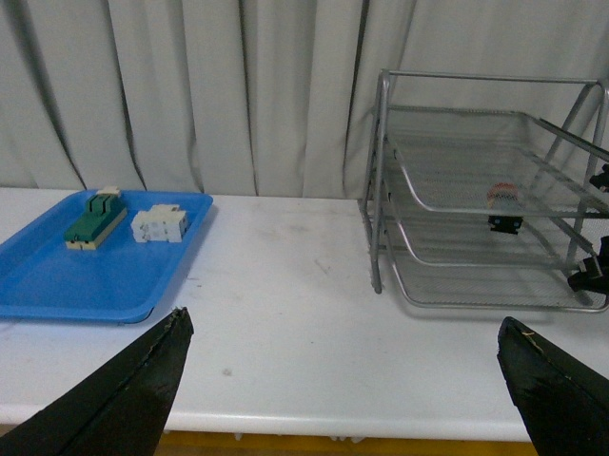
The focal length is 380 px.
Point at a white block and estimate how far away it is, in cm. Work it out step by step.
Location: (159, 225)
Edges: (131, 223), (187, 223)
Span in the image = 187 - 131 = 56 px
Actual span ≈ 8.7 cm
Distance from the camera = focal length × actual span / span in the image = 380 × 8.7 / 56 = 59.0 cm
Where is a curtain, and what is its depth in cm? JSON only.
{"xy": [239, 95], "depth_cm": 62.9}
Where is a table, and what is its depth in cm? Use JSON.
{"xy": [286, 286], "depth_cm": 52.2}
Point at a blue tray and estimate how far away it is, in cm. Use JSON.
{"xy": [57, 275], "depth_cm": 53.2}
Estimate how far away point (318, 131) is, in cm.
65.1
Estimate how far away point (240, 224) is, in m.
0.66
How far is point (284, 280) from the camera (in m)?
0.53
